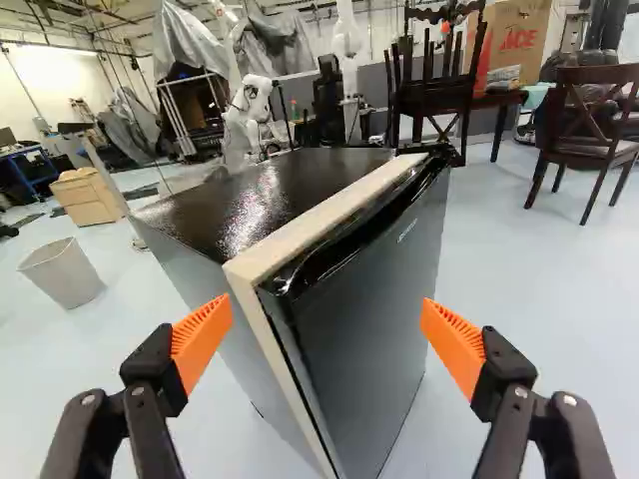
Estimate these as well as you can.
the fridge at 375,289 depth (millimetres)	321
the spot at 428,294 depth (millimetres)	601
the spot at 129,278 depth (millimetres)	1729
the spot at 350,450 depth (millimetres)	419
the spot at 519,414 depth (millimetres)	93
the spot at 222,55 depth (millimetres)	3904
